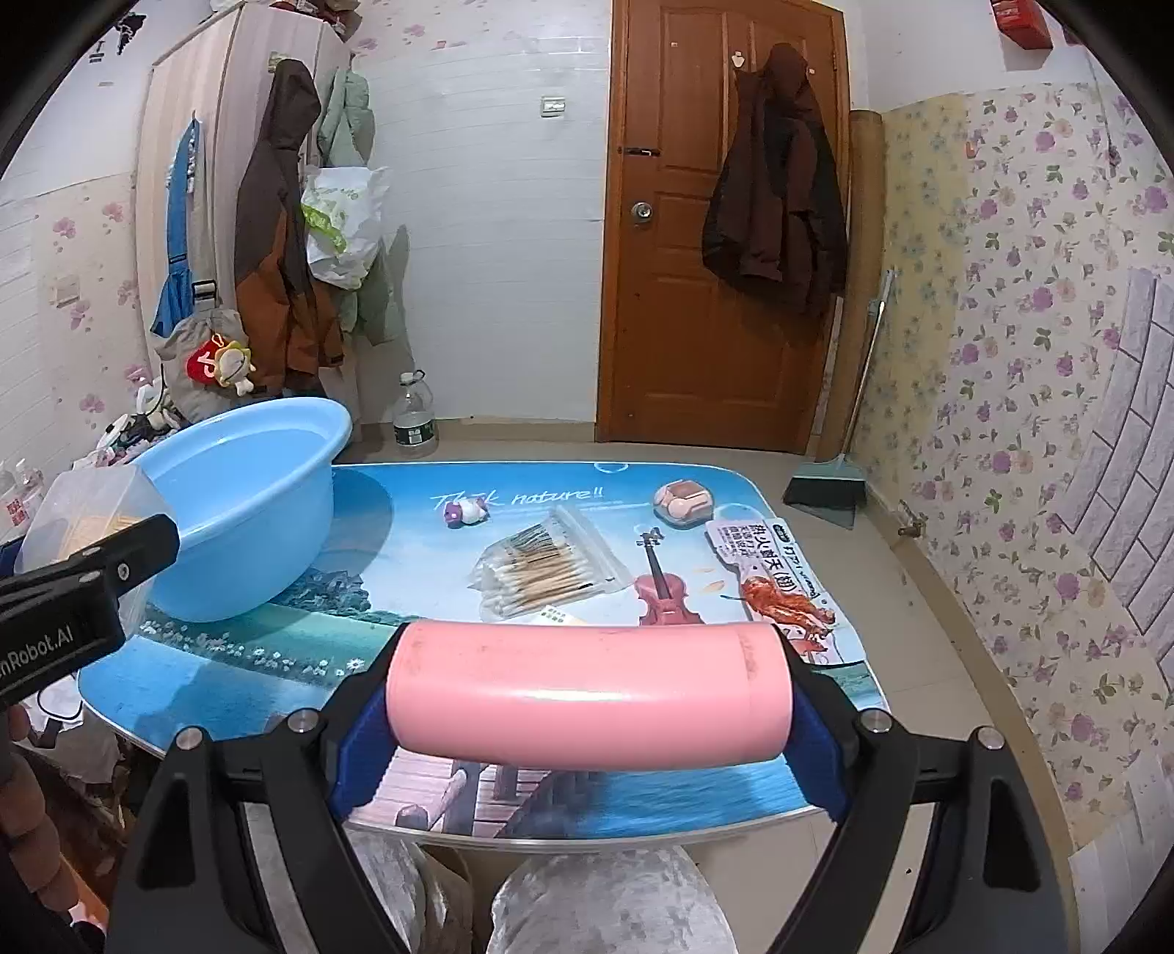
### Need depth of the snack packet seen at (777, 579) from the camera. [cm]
30.5 centimetres

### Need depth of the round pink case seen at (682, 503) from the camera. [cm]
35.8 centimetres

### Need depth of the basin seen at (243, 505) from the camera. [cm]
19.3 centimetres

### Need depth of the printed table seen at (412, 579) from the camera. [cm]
30.0 centimetres

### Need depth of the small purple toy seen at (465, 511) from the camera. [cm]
35.4 centimetres

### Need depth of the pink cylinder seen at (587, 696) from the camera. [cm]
8.6 centimetres

